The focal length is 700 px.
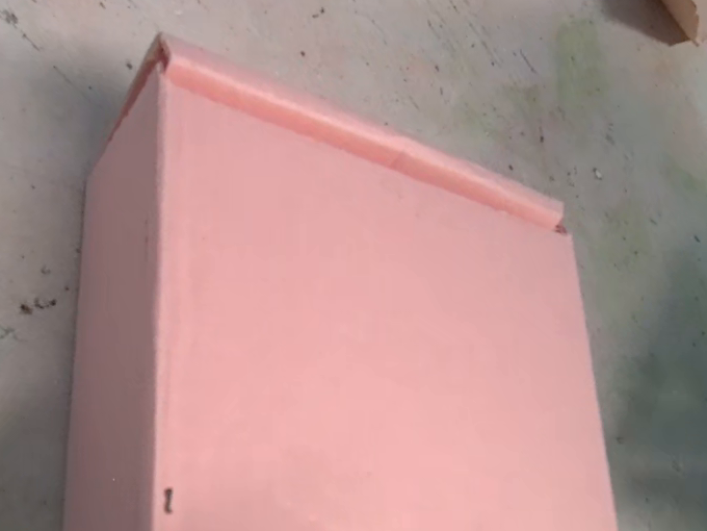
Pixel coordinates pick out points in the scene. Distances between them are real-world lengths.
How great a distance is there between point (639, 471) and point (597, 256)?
0.228ft

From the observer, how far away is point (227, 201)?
0.12 metres

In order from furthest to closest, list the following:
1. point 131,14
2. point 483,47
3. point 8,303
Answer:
point 483,47
point 131,14
point 8,303

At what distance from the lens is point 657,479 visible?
23.8 cm

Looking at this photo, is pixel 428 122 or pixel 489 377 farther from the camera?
pixel 428 122

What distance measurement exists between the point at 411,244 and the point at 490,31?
145 mm

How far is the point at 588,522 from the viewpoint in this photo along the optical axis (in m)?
0.14

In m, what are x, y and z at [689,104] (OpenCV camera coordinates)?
(0.142, -0.060, 0.341)

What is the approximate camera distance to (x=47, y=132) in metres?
0.15

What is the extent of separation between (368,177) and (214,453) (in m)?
0.06

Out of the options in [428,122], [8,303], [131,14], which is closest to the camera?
[8,303]

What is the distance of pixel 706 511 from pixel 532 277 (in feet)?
0.46

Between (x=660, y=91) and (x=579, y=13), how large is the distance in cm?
5.1

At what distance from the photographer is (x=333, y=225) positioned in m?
0.13

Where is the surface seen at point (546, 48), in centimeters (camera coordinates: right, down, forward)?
(6.7, -7.0, 28.4)

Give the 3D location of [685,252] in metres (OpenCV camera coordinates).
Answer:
(0.127, -0.001, 0.297)

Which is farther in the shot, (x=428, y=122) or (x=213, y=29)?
(x=428, y=122)

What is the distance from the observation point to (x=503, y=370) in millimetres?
145

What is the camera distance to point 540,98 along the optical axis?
27.0 centimetres

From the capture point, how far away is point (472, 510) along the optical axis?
0.412 feet

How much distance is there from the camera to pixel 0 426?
12.0cm

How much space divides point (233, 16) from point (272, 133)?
0.08 m
